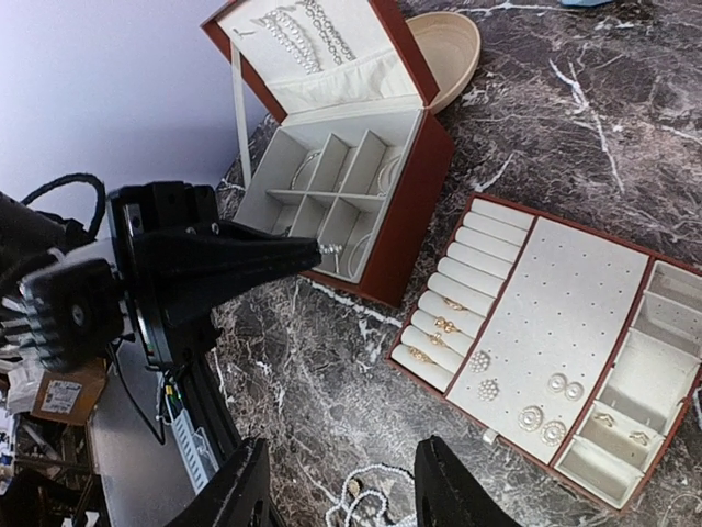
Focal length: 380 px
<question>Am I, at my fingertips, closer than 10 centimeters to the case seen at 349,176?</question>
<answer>No</answer>
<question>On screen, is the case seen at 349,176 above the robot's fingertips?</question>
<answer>Yes</answer>
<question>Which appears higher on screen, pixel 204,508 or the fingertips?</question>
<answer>The fingertips</answer>
